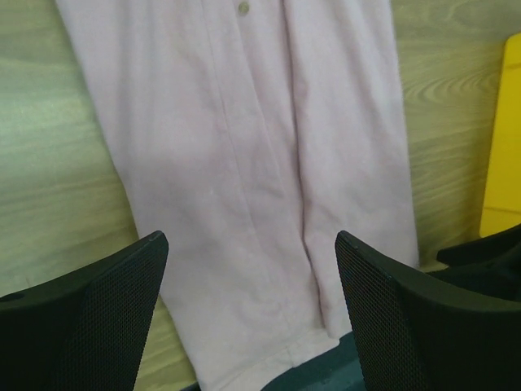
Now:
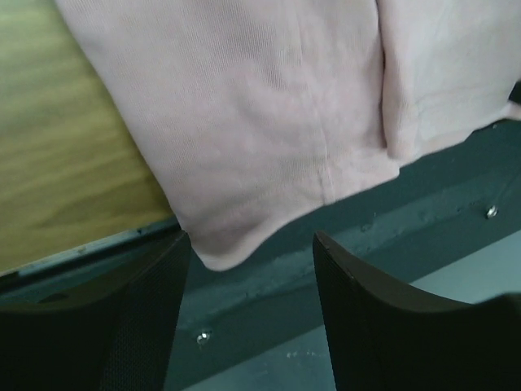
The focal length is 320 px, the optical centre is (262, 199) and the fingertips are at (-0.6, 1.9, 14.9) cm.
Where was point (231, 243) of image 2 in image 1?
out of view
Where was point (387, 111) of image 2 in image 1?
[322, 309]
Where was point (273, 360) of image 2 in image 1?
out of view
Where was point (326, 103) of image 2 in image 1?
[287, 307]
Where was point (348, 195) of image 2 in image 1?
[308, 359]
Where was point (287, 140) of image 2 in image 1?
[266, 331]
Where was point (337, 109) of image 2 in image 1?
[293, 309]
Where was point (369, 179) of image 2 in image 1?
[320, 348]
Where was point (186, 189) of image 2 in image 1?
[207, 366]
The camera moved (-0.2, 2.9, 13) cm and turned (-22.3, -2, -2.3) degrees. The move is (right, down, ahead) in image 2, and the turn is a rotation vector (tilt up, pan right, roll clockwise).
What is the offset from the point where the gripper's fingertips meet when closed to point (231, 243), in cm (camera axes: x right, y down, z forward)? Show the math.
Match in image 1: out of view, so can't triangulate
Depth by eye ≈ 16.5 cm
Right of the camera = (x − centre x) × depth ÷ focal length = (231 − 262) × 16.5 ÷ 320 = -1.6 cm
Down from the camera = (y − centre y) × depth ÷ focal length = (243 − 199) × 16.5 ÷ 320 = 2.3 cm
From the fingertips = (right, down, depth) − fingertips = (-1.6, 2.3, 16.5) − (-0.6, 1.9, 14.9) = (-1.0, 0.4, 1.6) cm
Is that point where the fingertips would close? maybe
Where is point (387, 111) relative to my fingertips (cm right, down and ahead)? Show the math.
Match in image 1: (322, 309)
Lens distortion: small
Corrected for the turn = (322, 309) rotated by (22.3, 2, 2.3) degrees = (328, 183)
Parallax in y = 183 − 111 = 72 px
Pixels from centre = 183 − 199 = -16 px
Depth = (focal length × move down − pixels from centre × move ahead) ÷ parallax = (320 × 2.9 − (-16) × 13) ÷ 72 = (928 − (-208)) ÷ 72 = 1136 ÷ 72 = 15.8 cm
Right of the camera = (x − centre x) × depth ÷ focal length = (387 − 262) × 15.8 ÷ 320 = 6.2 cm
Down from the camera = (y − centre y) × depth ÷ focal length = (111 − 199) × 15.8 ÷ 320 = -4.3 cm
From the fingertips = (right, down, depth) − fingertips = (6.2, -4.3, 15.8) − (-0.6, 1.9, 14.9) = (6.8, -6.2, 0.9) cm
Is that point where the fingertips would close? no
